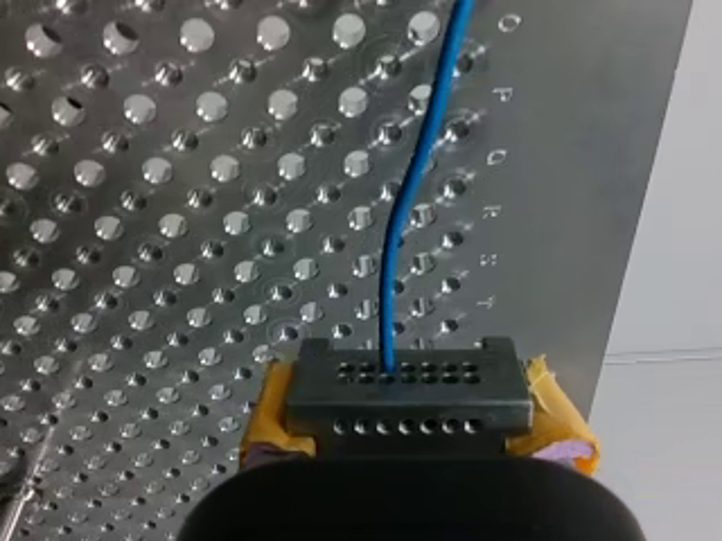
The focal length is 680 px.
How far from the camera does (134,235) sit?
0.738ft

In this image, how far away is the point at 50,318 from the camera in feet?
0.810

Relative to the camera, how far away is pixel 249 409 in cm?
27.8

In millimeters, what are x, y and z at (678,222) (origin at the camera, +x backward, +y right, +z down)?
(-1036, 492, -75)

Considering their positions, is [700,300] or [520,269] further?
[700,300]

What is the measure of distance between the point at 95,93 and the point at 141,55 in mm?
18

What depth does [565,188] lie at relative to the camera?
0.215 meters

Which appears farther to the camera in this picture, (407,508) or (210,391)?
(210,391)

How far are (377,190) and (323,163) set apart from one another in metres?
0.019

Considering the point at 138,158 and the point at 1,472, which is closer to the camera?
the point at 138,158

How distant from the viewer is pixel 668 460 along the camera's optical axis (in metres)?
1.028

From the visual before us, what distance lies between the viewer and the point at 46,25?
0.184 m

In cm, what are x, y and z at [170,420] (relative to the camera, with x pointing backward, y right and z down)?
(-28.2, -7.8, 6.2)

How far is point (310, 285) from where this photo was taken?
0.239 m

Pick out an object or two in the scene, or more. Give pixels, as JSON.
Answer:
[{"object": "blue cable", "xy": [389, 276]}]

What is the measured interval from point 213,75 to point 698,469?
1049mm

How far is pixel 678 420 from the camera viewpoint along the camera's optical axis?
109.0 centimetres
